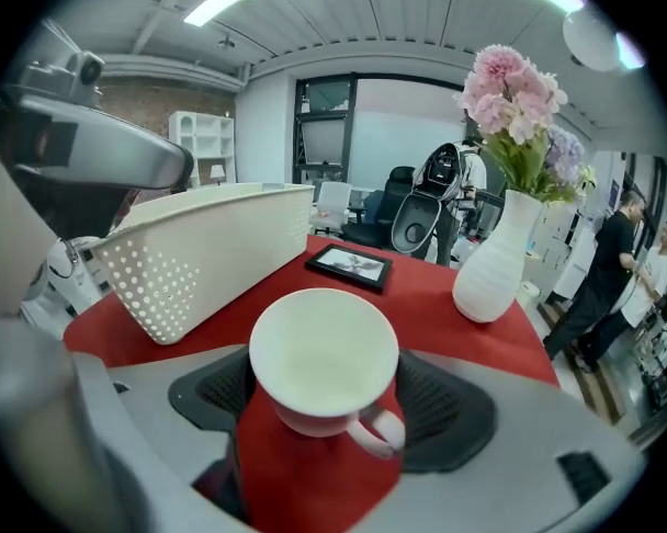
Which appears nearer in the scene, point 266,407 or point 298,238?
point 266,407

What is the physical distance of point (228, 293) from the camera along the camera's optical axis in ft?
0.665

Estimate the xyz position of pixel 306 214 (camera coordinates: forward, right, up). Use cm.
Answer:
(31.8, -5.3, 10.3)

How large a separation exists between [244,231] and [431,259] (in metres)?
1.996

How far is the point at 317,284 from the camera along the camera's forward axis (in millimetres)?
274

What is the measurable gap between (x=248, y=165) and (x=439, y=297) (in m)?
3.302

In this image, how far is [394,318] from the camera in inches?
8.79

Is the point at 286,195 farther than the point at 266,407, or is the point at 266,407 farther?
the point at 286,195

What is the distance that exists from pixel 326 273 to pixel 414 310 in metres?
0.162

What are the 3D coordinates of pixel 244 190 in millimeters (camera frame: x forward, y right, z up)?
(396, -242, 209)

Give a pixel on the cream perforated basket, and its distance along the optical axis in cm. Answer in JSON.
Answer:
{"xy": [196, 260], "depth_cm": 14.6}

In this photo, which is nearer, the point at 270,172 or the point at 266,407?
the point at 266,407

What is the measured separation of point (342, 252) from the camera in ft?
1.198

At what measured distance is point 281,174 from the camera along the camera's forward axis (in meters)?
2.409

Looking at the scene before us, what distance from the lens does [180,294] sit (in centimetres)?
13.7

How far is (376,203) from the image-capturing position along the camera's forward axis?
200.4 centimetres

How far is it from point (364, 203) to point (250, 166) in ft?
6.818

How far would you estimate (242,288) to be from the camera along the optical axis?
22.6cm

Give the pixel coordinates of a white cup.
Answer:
[323,356]
